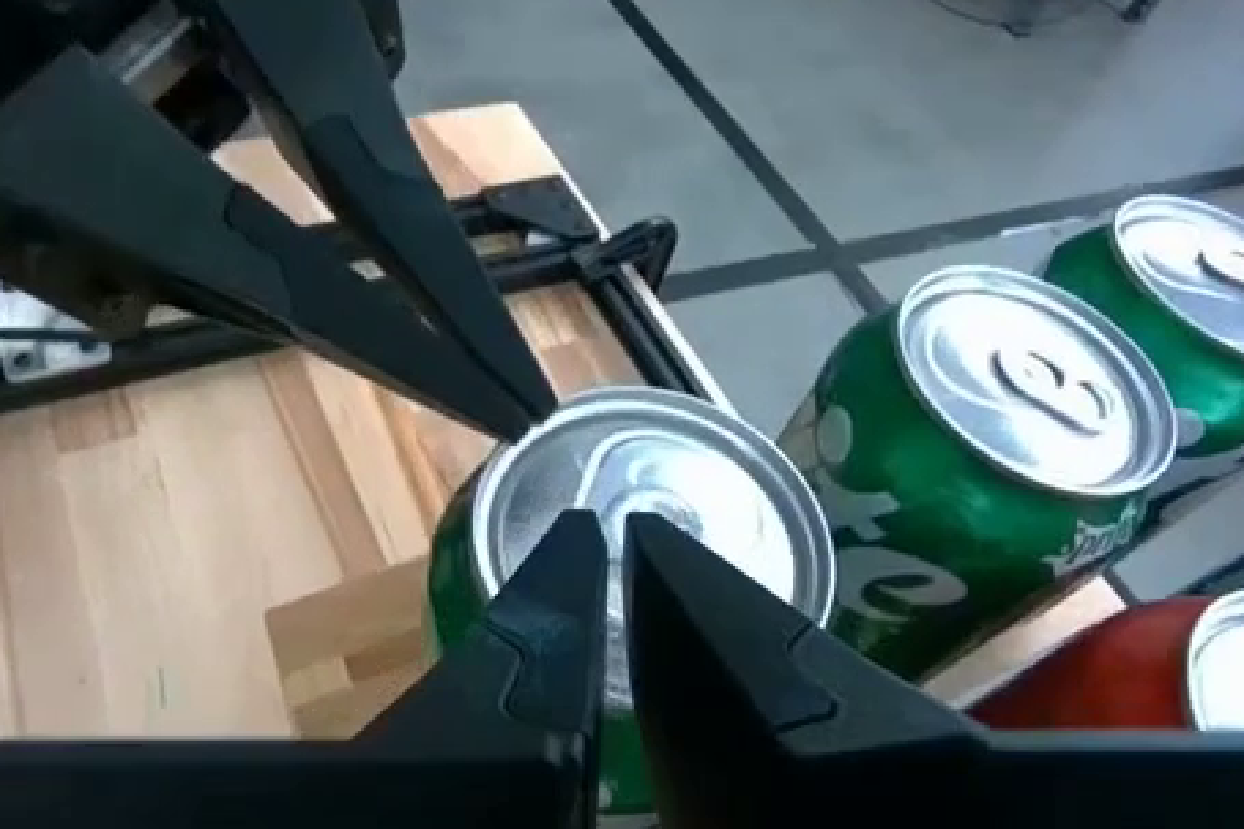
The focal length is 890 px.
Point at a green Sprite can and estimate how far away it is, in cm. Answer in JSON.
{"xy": [974, 441], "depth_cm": 15.3}
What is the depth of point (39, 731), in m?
0.364
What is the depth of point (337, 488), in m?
0.457
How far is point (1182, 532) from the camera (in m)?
1.602
